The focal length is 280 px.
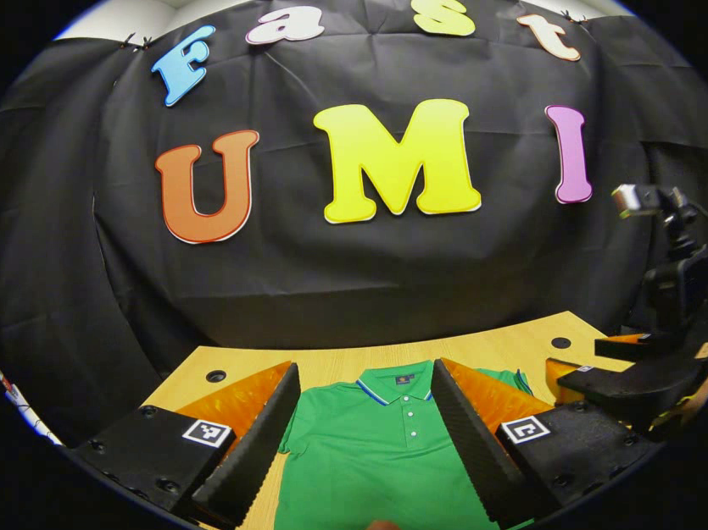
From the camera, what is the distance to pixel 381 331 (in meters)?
0.62

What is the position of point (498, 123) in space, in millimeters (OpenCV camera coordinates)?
(339, -383, 495)

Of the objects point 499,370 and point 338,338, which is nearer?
point 499,370

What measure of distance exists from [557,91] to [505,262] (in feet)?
1.89

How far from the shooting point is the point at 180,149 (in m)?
0.53

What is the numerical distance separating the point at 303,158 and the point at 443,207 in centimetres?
32.3

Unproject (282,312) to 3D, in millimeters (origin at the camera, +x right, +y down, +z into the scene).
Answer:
(-167, 128, 612)

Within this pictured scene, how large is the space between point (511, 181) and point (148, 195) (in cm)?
91.6

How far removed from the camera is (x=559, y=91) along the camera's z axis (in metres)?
0.42

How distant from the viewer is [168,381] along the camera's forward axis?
1.579ft

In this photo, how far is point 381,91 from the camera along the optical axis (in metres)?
0.49

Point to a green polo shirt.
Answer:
(371, 462)

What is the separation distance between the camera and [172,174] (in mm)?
542

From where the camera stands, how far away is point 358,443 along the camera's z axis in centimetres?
33.8

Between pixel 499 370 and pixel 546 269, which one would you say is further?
pixel 546 269

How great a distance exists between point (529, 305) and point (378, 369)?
1.396ft

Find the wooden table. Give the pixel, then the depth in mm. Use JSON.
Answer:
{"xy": [337, 361], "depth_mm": 584}

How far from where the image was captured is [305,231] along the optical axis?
1.854 feet
